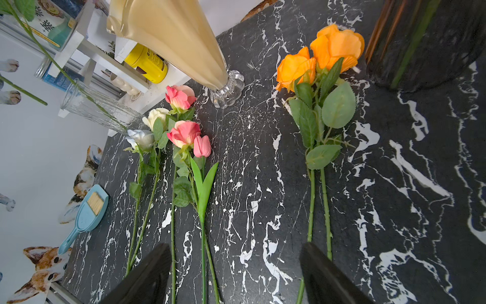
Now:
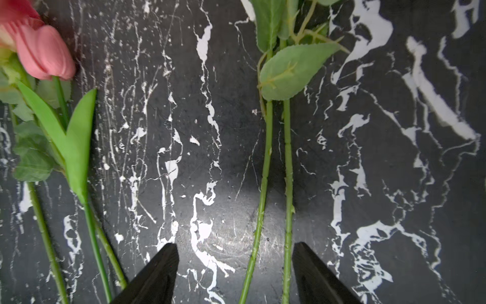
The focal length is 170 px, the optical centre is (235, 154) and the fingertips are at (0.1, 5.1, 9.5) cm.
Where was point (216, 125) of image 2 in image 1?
[282, 182]
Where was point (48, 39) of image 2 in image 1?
[205, 140]
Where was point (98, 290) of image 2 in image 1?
[196, 287]
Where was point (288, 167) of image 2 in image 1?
[325, 207]
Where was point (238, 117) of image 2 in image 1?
[294, 178]
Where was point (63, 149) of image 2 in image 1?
[199, 190]
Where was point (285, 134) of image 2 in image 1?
[322, 187]
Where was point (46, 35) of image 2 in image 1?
[205, 139]
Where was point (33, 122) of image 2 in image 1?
[185, 177]
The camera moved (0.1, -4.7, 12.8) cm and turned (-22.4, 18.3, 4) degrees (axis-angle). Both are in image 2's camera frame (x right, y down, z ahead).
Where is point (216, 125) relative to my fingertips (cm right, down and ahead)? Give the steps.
Same point in image 1: (282, 182)
Lens distortion: small, but non-square pixels can throw off triangulation
Depth by eye ≈ 15.2 cm
Right of the camera ≈ -1.7 cm
Down from the camera ≈ -2.4 cm
Offset = (right, down, depth) − fingertips = (-1.7, -2.4, 15.2) − (0.1, 5.1, 9.5) = (-1.8, -7.5, 5.7) cm
Would the fingertips close on that exact spot? no
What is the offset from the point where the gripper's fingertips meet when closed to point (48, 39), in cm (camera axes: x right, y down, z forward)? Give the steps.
Same point in image 1: (205, 140)
Lens distortion: small
With the camera's turn undone = (205, 140) rotated by (22.4, -18.3, -4) degrees = (131, 65)
Disparity in x = 131 − 48 = 83 px
Pixels from centre = 131 − 235 = -104 px
Depth = (focal length × move right − pixels from centre × move ahead) / disparity = (170 × 0.1 − (-104) × 12.8) / 83 = (17 − (-1331.2)) / 83 = 1348.2 / 83 = 16.2 cm
Right of the camera ≈ -17.9 cm
Down from the camera ≈ -10.2 cm
Offset = (right, down, depth) − fingertips = (-17.9, -10.2, 16.2) − (0.1, 5.1, 9.5) = (-18.0, -15.3, 6.7) cm
Would the fingertips close on that exact spot? no
